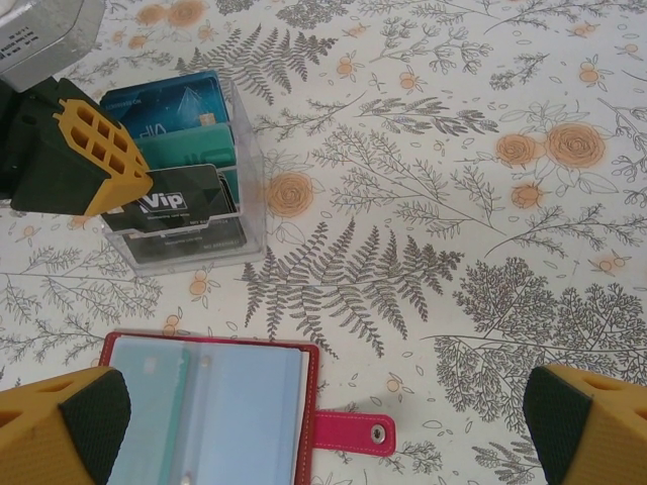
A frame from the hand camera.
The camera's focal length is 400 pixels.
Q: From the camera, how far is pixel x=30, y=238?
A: 0.340 metres.
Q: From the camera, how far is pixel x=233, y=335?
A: 0.281 metres.
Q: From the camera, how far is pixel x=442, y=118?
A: 0.317 metres.
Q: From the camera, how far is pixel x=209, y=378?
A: 0.266 metres.
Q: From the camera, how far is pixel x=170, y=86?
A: 0.279 metres.
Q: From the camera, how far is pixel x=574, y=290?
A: 0.255 metres.
